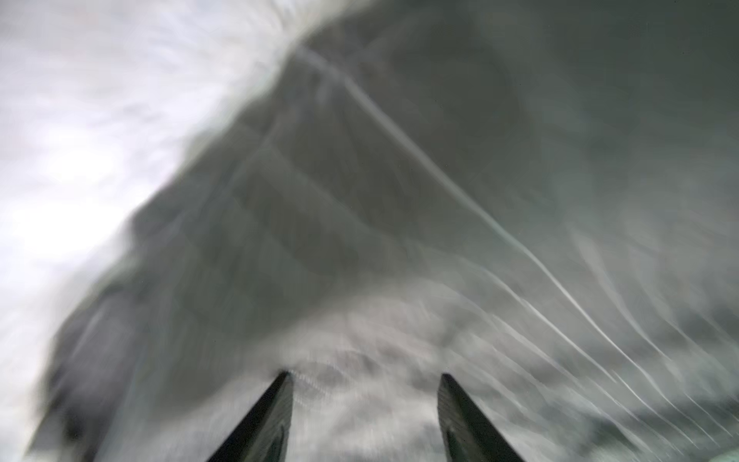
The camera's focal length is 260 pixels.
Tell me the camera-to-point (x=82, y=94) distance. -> Estimated at 0.043 m.
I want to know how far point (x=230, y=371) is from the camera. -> Estimated at 0.092 m.
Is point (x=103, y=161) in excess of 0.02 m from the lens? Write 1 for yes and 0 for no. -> 1
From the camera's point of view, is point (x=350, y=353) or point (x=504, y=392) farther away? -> Looks like point (x=504, y=392).
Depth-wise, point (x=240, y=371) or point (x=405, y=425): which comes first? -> I'd say point (x=240, y=371).
